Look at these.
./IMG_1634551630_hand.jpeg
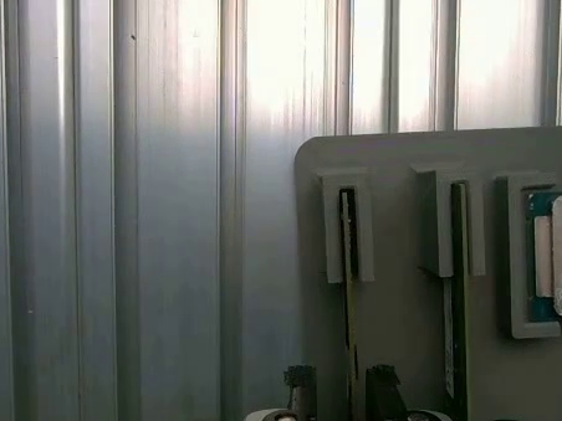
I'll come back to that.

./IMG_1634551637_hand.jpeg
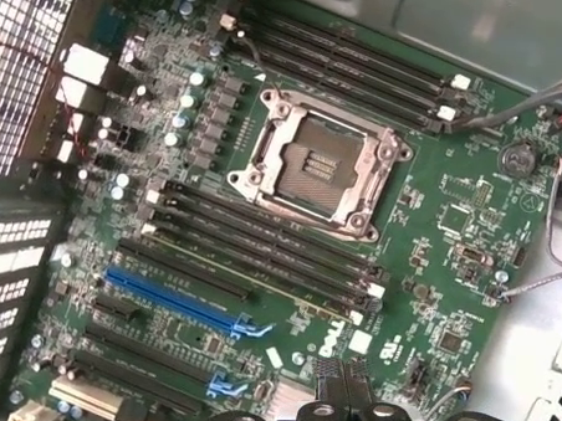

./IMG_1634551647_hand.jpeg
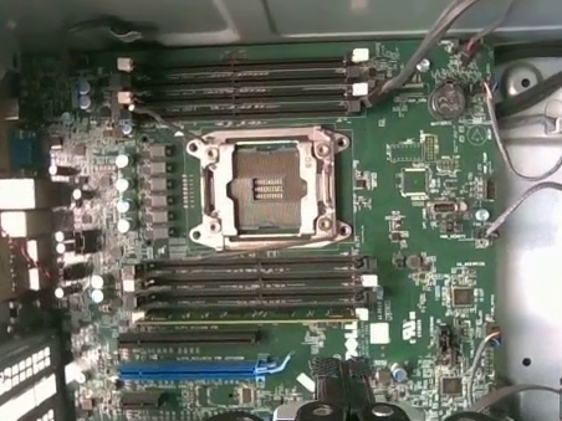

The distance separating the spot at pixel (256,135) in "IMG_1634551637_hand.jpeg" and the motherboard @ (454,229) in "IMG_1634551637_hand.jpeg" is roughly 14.0 centimeters.
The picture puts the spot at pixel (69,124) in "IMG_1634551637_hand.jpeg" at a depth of 31.3 centimeters.
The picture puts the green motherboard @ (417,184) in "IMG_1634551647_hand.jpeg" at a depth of 30.5 centimeters.
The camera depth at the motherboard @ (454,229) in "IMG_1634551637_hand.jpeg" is 30.6 centimeters.
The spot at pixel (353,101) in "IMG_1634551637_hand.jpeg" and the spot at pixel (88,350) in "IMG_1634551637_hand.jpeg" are 23.9 centimeters apart.
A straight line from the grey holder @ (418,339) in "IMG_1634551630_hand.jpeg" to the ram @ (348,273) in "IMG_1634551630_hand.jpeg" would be 4.4 centimeters long.
